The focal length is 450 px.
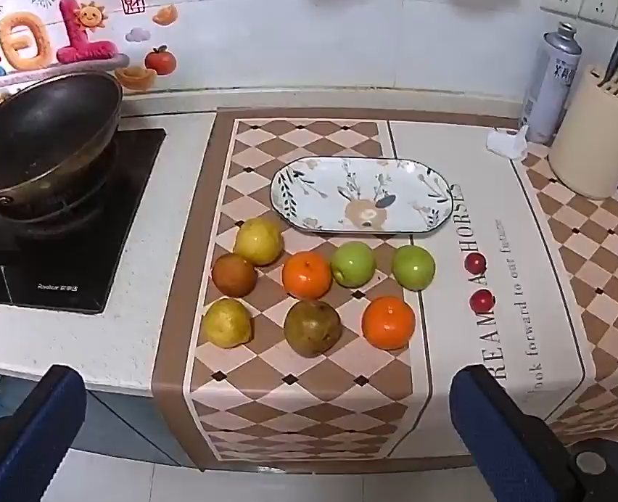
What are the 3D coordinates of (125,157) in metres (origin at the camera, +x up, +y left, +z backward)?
(0.171, 0.333, -0.747)

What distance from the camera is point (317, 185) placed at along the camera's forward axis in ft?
2.273

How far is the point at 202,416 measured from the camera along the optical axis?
20.76 inches

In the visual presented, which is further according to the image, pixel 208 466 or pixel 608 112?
pixel 208 466

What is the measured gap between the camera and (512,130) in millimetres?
816

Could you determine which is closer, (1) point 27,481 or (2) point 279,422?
(1) point 27,481

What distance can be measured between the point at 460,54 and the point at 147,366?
747mm

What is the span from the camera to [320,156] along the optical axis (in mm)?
708

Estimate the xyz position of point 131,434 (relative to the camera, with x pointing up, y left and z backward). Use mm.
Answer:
(-349, 325, -735)

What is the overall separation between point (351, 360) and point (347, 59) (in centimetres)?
54.2

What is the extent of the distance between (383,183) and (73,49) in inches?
25.15

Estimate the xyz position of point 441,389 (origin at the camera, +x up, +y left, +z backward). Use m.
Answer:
(-0.166, -0.160, -0.498)

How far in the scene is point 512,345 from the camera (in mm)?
531

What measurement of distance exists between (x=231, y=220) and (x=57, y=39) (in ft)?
1.695

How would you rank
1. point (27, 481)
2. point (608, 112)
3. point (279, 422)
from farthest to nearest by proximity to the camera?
point (608, 112) > point (279, 422) > point (27, 481)

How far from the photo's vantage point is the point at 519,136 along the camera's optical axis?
74.9cm

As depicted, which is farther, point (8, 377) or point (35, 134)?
point (35, 134)

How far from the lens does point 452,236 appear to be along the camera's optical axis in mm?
643

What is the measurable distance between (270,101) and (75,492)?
3.943 feet

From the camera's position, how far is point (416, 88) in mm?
814

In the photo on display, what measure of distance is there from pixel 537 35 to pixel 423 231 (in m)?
0.476

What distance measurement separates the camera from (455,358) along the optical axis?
1.715 ft

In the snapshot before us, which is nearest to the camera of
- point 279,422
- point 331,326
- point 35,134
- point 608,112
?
point 331,326
